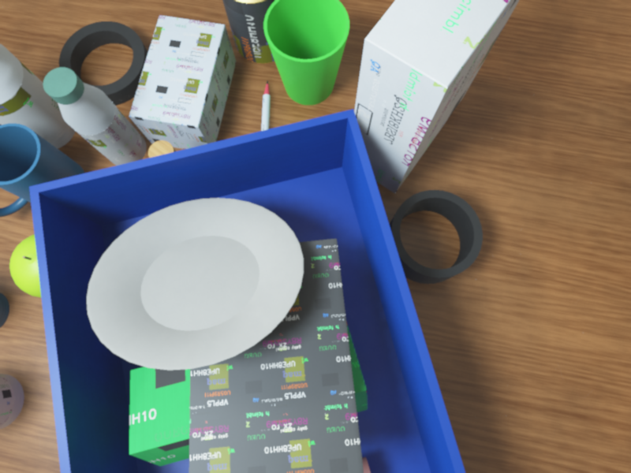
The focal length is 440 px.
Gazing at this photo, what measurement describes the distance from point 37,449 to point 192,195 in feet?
1.00

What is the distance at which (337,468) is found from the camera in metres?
0.34

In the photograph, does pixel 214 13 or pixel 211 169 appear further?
pixel 214 13

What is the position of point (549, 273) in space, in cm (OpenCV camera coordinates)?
(26.0, 4.1, 49.2)

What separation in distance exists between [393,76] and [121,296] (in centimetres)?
27.8

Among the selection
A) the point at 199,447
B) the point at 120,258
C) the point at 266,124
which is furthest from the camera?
the point at 266,124

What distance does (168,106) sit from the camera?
47.1 centimetres

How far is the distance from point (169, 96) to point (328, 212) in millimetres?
213

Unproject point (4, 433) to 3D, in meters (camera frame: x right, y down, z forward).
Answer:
(-0.323, 0.204, 0.459)

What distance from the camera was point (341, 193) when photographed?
20.21 inches

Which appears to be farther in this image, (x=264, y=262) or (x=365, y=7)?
(x=365, y=7)

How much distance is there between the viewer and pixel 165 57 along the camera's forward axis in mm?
484

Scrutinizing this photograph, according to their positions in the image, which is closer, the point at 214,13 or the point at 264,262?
the point at 264,262

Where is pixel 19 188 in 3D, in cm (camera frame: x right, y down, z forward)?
(-29.6, -4.8, 44.3)

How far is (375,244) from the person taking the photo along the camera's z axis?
428 millimetres

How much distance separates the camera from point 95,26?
21.49 inches

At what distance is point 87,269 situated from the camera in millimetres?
447

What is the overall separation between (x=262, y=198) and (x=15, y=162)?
27.3 centimetres

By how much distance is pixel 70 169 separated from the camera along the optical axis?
0.49 m

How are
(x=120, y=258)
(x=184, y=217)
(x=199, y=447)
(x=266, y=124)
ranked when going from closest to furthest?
(x=199, y=447), (x=120, y=258), (x=184, y=217), (x=266, y=124)

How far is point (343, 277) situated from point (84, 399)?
272 mm

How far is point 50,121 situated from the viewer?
1.628 feet

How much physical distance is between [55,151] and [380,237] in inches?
13.88
